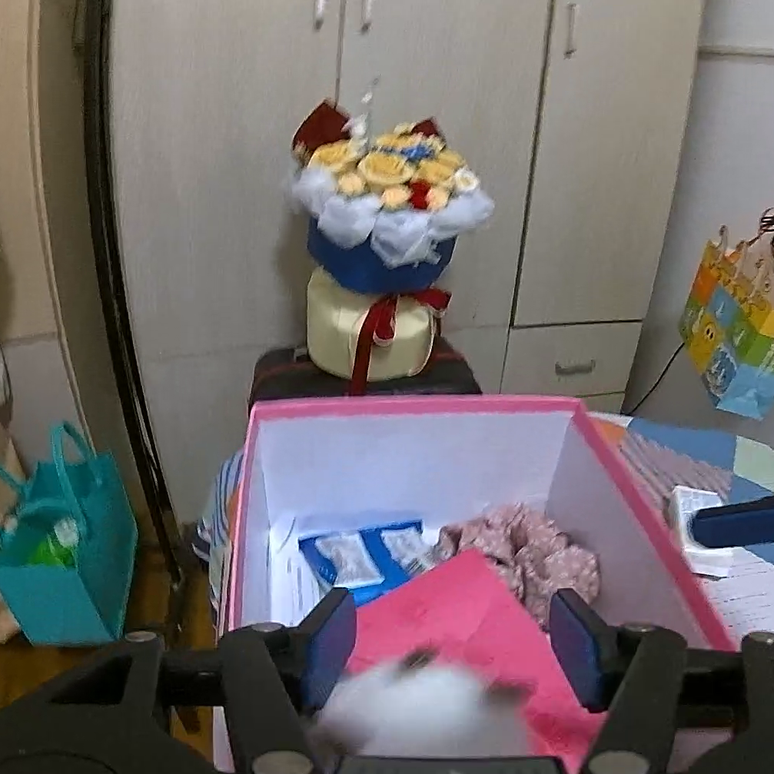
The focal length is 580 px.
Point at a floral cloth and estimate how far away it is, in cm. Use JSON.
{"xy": [529, 549], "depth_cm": 34.0}
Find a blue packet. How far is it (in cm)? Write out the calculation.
Location: (360, 553)
Endpoints: (314, 573), (431, 555)
Size in the image = sqrt((431 - 314)^2 + (573 - 555)^2) = 118 px
Real size ≈ 7.5 cm
Depth = focal length * real size / size in the image = 580 * 7.5 / 118 = 36.9 cm
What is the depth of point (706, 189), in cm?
97.6
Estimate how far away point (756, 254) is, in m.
0.816
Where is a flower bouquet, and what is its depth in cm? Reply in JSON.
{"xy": [391, 246], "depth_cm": 64.1}
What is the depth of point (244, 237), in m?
0.824
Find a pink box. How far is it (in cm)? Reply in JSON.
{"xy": [418, 411], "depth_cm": 34.2}
